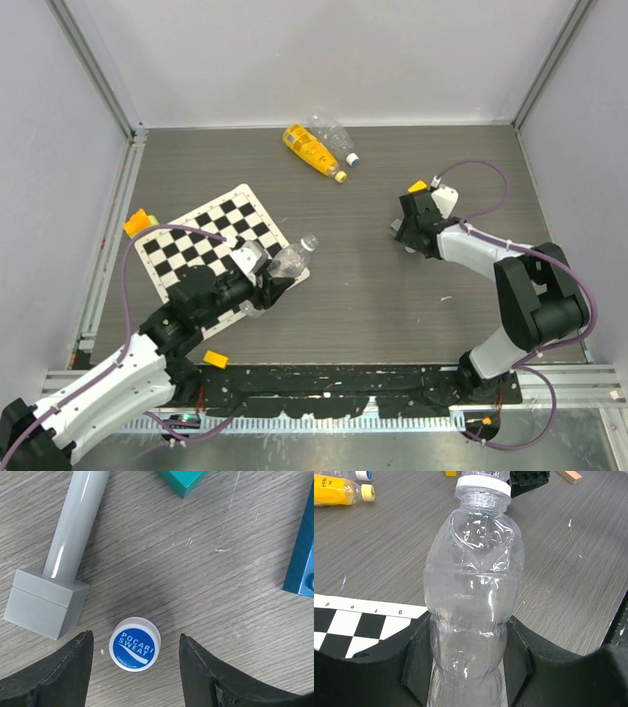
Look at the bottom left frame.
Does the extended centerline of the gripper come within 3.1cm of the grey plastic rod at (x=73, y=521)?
No
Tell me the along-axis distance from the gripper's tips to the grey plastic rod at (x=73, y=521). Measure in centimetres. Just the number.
4.0
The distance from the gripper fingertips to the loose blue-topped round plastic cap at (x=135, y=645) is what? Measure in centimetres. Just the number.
0.8
